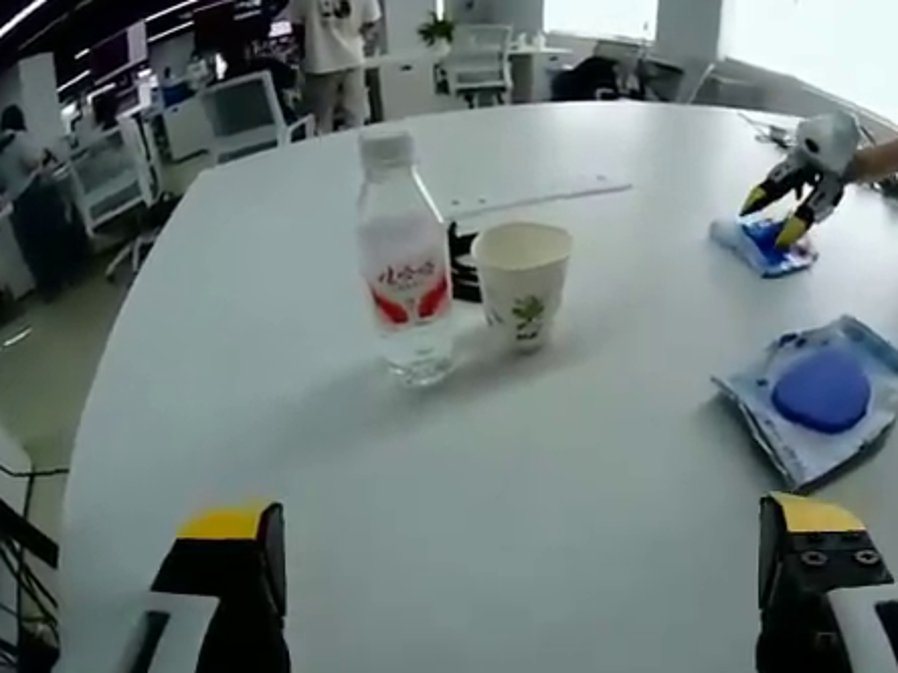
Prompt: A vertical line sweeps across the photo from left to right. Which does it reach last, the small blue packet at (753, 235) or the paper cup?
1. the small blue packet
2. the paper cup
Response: 1. the small blue packet

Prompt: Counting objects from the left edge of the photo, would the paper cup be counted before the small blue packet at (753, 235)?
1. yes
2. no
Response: 1. yes

